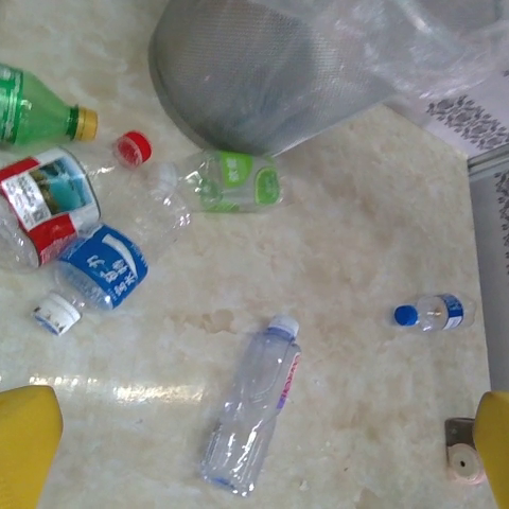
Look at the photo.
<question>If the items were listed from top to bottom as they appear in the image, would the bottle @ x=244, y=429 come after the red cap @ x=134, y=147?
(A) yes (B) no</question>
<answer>A</answer>
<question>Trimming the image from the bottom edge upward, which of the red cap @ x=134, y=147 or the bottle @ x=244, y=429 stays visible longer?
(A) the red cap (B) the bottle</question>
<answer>A</answer>
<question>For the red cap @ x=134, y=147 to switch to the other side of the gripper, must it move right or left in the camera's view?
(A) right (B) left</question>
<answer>A</answer>
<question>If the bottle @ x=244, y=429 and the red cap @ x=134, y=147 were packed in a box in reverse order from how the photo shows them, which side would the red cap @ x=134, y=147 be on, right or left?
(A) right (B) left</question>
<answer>A</answer>
